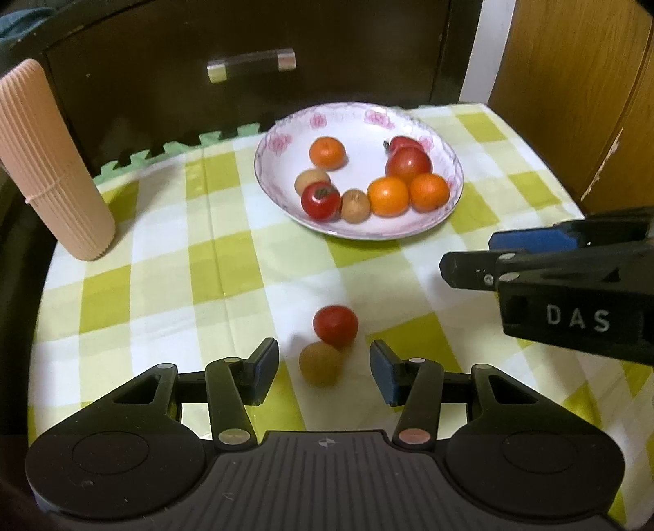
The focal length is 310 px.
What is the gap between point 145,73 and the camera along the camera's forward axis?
0.225 m

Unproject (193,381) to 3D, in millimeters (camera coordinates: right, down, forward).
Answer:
(-44, 35, 91)

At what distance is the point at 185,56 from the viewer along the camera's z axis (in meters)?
0.228

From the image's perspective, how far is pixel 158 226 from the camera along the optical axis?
247 mm

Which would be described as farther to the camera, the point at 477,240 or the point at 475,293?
the point at 477,240

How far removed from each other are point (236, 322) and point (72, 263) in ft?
0.625

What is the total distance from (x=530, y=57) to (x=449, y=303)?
835mm

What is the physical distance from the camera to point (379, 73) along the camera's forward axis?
0.301m

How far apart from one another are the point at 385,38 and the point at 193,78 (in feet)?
0.708

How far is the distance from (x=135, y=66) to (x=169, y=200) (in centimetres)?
16.0

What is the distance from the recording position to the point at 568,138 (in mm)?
526

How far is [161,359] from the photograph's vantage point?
187 millimetres

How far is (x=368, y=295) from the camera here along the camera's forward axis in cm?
22.1

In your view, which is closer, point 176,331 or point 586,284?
point 586,284

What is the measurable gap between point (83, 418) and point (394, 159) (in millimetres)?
258

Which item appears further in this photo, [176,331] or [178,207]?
[178,207]

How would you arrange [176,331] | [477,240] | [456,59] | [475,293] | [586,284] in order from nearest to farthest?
[586,284] → [176,331] → [475,293] → [477,240] → [456,59]

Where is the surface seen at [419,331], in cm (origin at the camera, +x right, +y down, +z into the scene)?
(6.6, 3.9, 20.7)

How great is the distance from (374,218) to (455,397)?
177 millimetres

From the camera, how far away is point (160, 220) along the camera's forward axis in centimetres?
24.9

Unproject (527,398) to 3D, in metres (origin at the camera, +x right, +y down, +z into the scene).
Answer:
(0.056, 0.034, 0.067)

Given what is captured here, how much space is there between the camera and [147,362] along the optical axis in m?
0.185

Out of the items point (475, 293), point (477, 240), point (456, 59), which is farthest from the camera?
point (456, 59)
